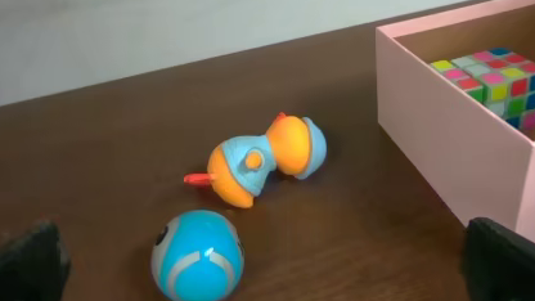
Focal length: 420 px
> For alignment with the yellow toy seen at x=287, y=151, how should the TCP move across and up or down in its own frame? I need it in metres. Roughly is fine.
right: 0.02 metres and down: 0.12 metres
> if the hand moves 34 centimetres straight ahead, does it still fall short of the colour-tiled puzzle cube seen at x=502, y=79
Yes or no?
no
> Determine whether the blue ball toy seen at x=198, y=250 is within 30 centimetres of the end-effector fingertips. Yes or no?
yes
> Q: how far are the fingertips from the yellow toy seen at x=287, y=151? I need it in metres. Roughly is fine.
0.25 metres
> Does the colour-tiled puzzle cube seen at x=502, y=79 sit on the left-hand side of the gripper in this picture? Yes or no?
no
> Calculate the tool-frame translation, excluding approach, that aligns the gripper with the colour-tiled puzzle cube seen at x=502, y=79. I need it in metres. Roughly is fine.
right: 0.20 metres and down: 0.07 metres
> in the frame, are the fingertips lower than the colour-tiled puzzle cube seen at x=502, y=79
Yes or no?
yes
